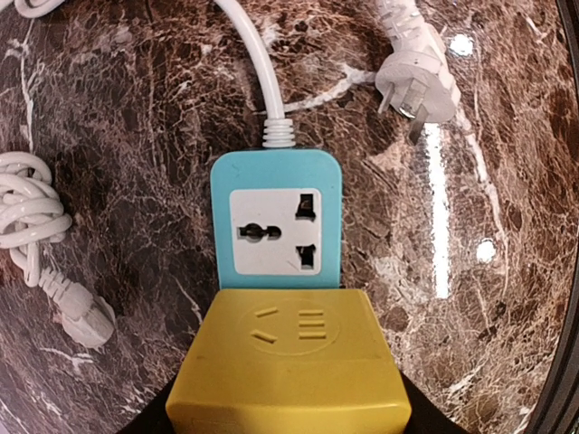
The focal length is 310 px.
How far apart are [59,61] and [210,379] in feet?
0.625

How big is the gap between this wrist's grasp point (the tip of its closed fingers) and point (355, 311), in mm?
32

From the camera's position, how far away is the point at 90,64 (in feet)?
0.446

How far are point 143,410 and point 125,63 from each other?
0.155 metres

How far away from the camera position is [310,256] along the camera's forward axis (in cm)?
11.9

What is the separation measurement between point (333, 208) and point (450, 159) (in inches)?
2.68

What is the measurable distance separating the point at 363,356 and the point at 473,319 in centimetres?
11.6

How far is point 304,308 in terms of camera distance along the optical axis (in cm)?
10.0

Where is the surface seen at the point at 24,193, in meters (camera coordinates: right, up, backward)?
(-0.132, 0.013, -0.121)

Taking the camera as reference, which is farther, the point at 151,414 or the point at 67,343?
the point at 67,343

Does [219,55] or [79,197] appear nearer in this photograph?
[219,55]

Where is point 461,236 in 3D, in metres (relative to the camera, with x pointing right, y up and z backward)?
(0.090, -0.009, -0.138)

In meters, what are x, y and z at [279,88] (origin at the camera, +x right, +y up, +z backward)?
(-0.001, 0.054, -0.122)

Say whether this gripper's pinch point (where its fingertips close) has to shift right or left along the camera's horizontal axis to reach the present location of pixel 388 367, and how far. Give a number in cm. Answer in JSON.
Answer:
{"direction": "right", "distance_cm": 2.5}

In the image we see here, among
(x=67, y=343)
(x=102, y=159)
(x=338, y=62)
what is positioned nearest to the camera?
(x=338, y=62)

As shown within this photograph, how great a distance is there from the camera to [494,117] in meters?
0.122

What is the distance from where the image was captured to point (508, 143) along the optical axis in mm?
124

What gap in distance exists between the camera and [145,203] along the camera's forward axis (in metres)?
0.152

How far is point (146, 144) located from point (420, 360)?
19.4 cm

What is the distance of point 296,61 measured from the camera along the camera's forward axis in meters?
0.127

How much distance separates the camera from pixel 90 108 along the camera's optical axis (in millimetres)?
142

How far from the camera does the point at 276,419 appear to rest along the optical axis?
0.060 m

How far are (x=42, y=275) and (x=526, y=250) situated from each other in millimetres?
264

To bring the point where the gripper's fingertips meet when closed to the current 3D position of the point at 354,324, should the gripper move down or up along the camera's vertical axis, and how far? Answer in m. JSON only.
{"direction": "up", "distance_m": 0.021}

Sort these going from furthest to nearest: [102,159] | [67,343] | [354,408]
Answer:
1. [67,343]
2. [102,159]
3. [354,408]

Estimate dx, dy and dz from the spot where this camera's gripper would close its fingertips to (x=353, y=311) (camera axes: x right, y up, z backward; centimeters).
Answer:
(2.1, 2.3, -0.5)

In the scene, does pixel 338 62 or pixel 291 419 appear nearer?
pixel 291 419
